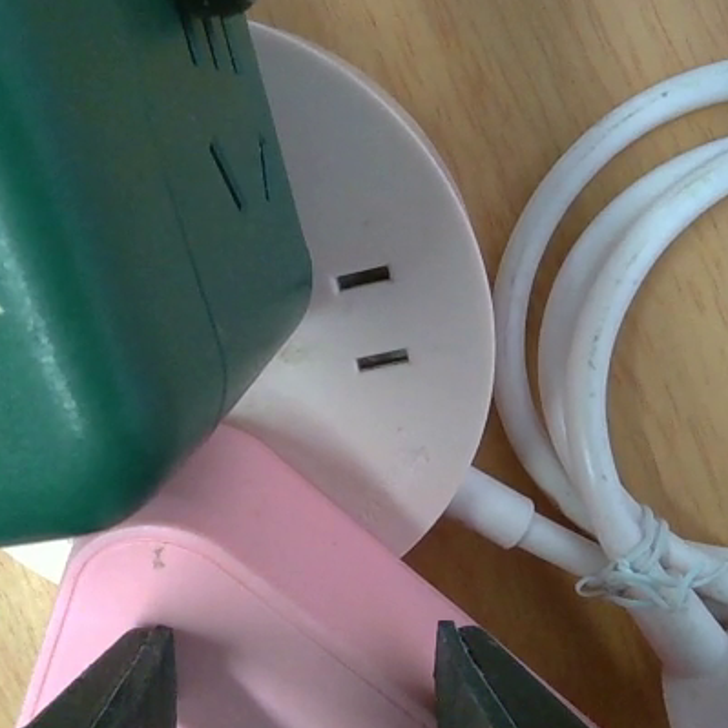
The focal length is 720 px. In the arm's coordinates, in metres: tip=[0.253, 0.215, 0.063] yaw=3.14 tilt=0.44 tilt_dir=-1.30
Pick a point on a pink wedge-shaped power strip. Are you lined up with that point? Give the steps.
Pink wedge-shaped power strip: at (301, 624)
Spot straight below the gripper: (307, 654)
Offset right in the picture ≈ -0.001 m
Offset up in the picture ≈ 0.004 m
Picture right, in the arm's axes = (cos(yaw), sin(yaw)) = (cos(3.14), sin(3.14)) = (-1.000, 0.002)
Picture up, in the arm's axes = (-sin(yaw), cos(yaw)) = (-0.002, -1.000)
Move = offset right × picture right + offset up × picture up = -0.001 × (-1.000, 0.002) + 0.004 × (-0.002, -1.000) = (0.001, -0.004) m
Target = tip + move = (0.253, 0.215) + (0.001, -0.004) = (0.254, 0.211) m
Length of the move = √(0.001² + (-0.004)²) = 0.004 m
Lined up (within 0.02 m)? 0.004 < 0.02, so yes
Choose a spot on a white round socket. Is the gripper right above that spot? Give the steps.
White round socket: at (371, 402)
Spot straight below the gripper: (307, 654)
Offset right in the picture ≈ 0.008 m
Offset up in the picture ≈ 0.034 m
Picture right, in the arm's axes = (cos(yaw), sin(yaw)) = (cos(3.14), sin(3.14)) = (-1.000, 0.002)
Picture up, in the arm's axes = (-sin(yaw), cos(yaw)) = (-0.002, -1.000)
Move = offset right × picture right + offset up × picture up = 0.008 × (-1.000, 0.002) + 0.034 × (-0.002, -1.000) = (-0.008, -0.034) m
Target = tip + move = (0.253, 0.215) + (-0.008, -0.034) = (0.245, 0.181) m
Length of the move = √((-0.008)² + (-0.034)²) = 0.035 m
Lined up (within 0.02 m)? 0.035 ≥ 0.02, so no
